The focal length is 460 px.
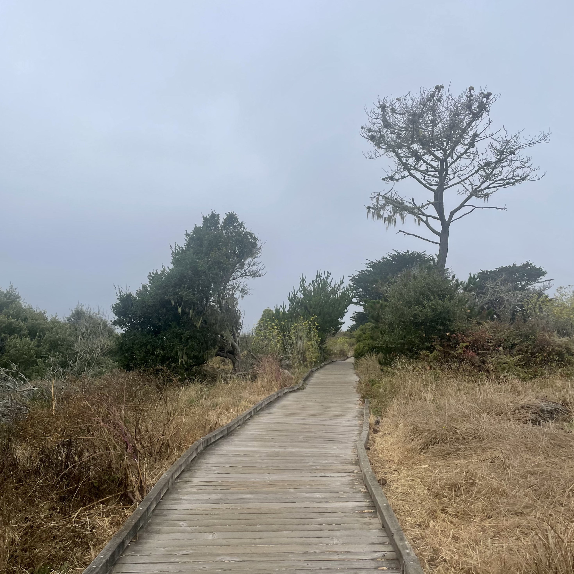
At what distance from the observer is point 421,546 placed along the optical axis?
148 inches

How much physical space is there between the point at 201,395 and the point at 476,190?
52.2ft

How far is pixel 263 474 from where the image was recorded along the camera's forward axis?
5469 millimetres

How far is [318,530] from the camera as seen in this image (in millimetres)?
3910

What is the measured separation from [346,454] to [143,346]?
1172 centimetres

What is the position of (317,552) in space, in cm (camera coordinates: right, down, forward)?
(24, 204, 350)

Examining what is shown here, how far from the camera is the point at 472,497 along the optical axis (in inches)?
178

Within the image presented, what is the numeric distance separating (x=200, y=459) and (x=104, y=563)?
2902mm

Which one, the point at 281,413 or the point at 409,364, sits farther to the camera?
the point at 409,364

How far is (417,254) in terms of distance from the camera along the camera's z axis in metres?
35.8

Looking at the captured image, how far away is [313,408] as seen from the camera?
34.2 feet

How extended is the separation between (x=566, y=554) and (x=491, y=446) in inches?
116

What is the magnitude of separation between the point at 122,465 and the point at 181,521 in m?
1.34

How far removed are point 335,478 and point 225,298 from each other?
13198 millimetres

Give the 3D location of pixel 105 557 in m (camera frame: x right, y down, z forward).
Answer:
(-1.30, 1.93, 3.25)

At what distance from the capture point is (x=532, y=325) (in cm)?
1402

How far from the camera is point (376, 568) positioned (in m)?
3.30

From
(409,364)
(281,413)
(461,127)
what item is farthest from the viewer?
(461,127)

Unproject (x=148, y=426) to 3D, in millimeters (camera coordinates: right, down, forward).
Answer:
(-1997, 2002, 6559)

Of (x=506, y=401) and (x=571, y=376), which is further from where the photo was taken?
(x=571, y=376)

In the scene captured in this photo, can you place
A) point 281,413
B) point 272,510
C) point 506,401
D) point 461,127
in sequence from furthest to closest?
point 461,127
point 281,413
point 506,401
point 272,510

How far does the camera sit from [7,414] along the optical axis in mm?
9086

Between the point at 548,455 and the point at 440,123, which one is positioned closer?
the point at 548,455
